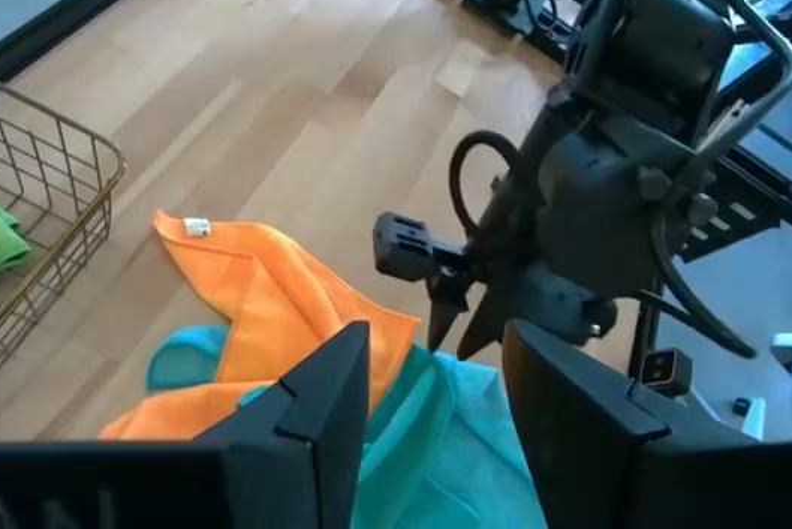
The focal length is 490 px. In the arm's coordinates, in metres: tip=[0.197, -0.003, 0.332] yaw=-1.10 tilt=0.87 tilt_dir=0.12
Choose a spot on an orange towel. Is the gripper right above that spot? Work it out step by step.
Orange towel: pixel (256, 276)
Where the gripper would land: (246, 458)
Gap right in the image ≈ -0.013 m (as if seen from straight overhead; perspective puts the point's pixel right of the landing spot)
Gap up in the image ≈ 0.151 m
Image right, in the arm's axes = (cos(yaw), sin(yaw)) = (cos(-1.10), sin(-1.10)) = (0.454, -0.891)
Image up, in the arm's axes = (-sin(yaw), cos(yaw)) = (0.891, 0.454)
Move = gap right × image right + gap up × image up = -0.013 × (0.454, -0.891) + 0.151 × (0.891, 0.454) = (0.129, 0.080) m
Goal = tip + move = (0.197, -0.003) + (0.129, 0.080) = (0.326, 0.077) m
Length of the move = √(0.129² + 0.080²) = 0.152 m
Lined up (within 0.02 m)? 0.152 ≥ 0.02, so no
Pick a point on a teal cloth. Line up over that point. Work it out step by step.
Teal cloth: pixel (442, 474)
Where the gripper would land: (246, 458)
Gap right in the image ≈ 0.169 m
Gap up in the image ≈ -0.010 m
Image right, in the arm's axes = (cos(yaw), sin(yaw)) = (cos(-1.10), sin(-1.10)) = (0.454, -0.891)
Image up, in the arm's axes = (-sin(yaw), cos(yaw)) = (0.891, 0.454)
Move = gap right × image right + gap up × image up = 0.169 × (0.454, -0.891) + (-0.010) × (0.891, 0.454) = (0.068, -0.155) m
Goal = tip + move = (0.197, -0.003) + (0.068, -0.155) = (0.265, -0.158) m
Length of the move = √(0.068² + (-0.155)²) = 0.169 m
Lined up before moving (within 0.02 m)? 0.169 ≥ 0.02, so no
